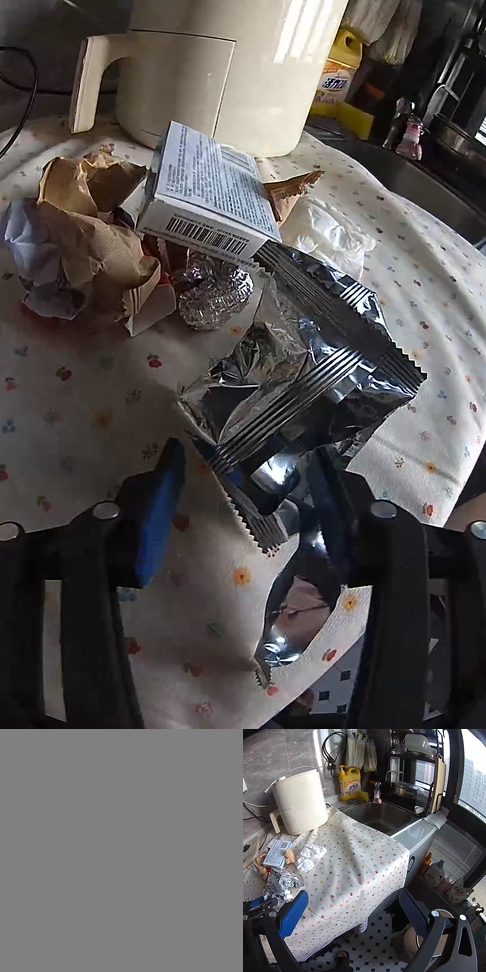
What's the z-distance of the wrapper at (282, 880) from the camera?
About 0.215 m
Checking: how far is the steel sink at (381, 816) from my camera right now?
About 0.720 m
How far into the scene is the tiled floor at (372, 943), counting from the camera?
About 0.814 m
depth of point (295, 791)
About 0.317 m
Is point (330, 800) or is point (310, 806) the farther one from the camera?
Point (330, 800)
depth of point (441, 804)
About 0.578 m
